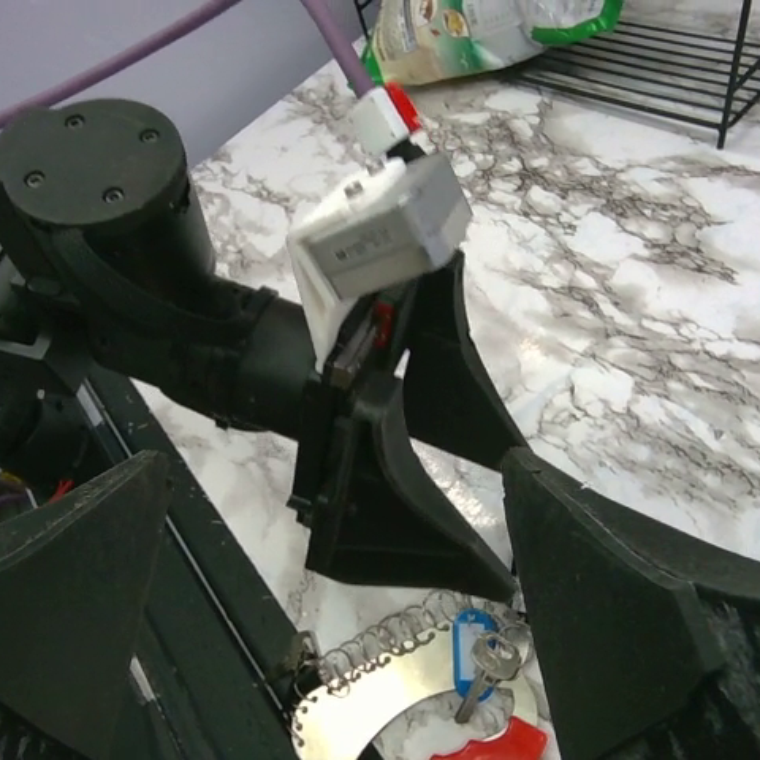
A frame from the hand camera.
the red clip near [410, 111] sideways correction: 0.025 meters to the right
lens-to-silver key near [496, 656] distance: 0.346 meters
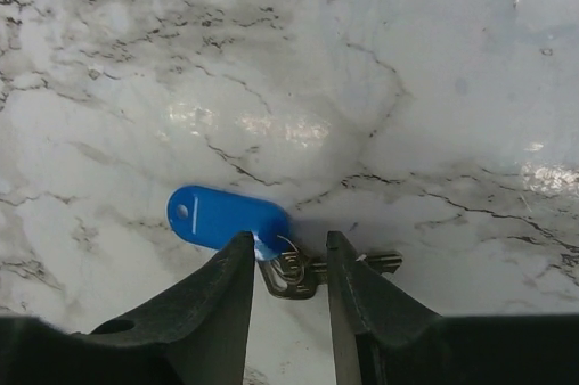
the blue key sideways correction: 0.030 meters to the left
lens-to-blue key distance: 0.163 meters
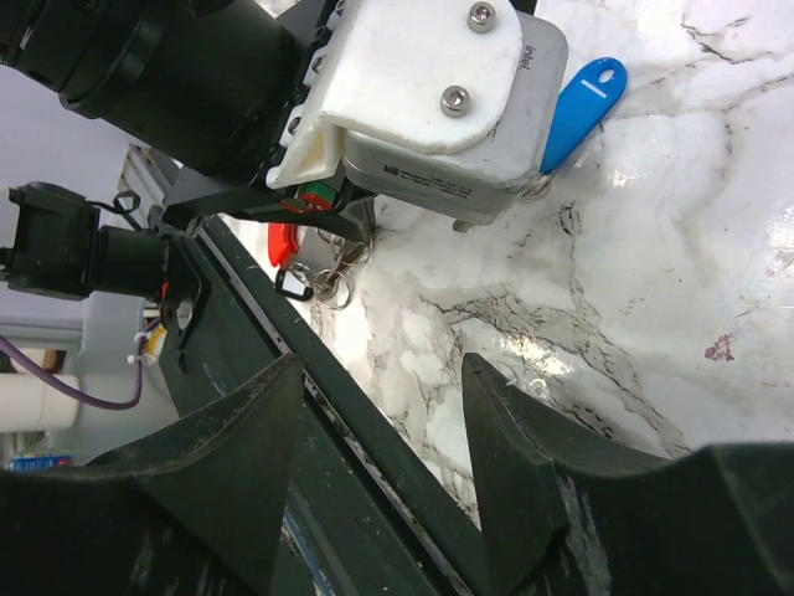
the blue plastic tag near [597, 87] sideways correction: 0.080 meters to the right
lens-to-blue plastic tag near [597, 87] distance: 0.180 meters
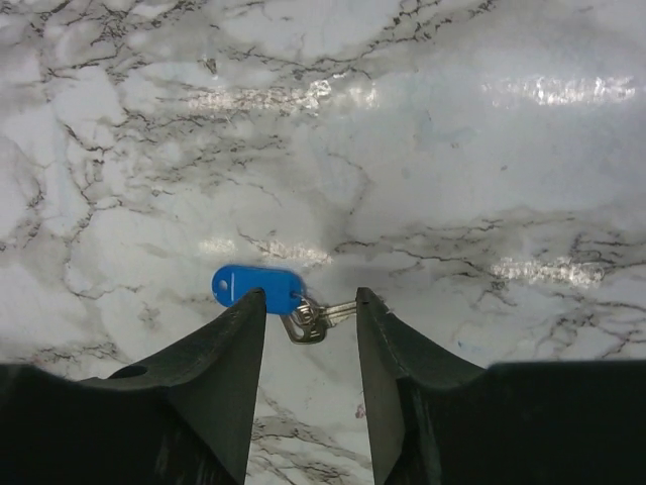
the blue key sideways correction: 0.040 meters to the left
lens-to-blue key distance: 0.200 meters
